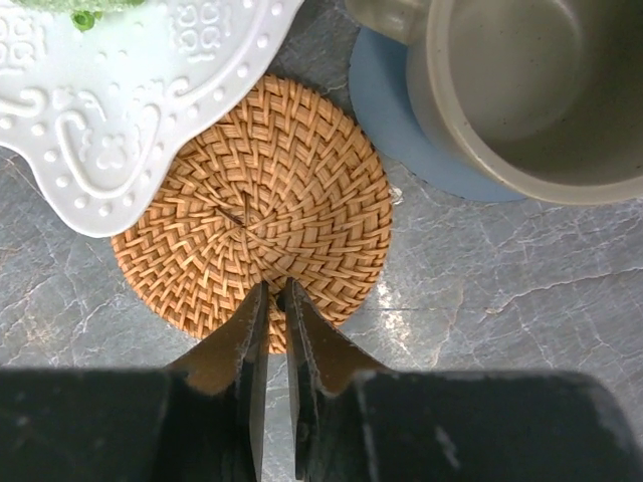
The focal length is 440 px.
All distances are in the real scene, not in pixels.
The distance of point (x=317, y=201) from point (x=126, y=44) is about 8 cm.
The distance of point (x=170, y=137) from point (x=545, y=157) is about 11 cm.
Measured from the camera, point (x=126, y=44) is 13 cm away.
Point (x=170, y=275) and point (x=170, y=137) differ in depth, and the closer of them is point (x=170, y=137).
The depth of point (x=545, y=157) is 12 cm.
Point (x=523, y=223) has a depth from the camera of 15 cm.
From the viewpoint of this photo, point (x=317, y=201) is 14 cm away.
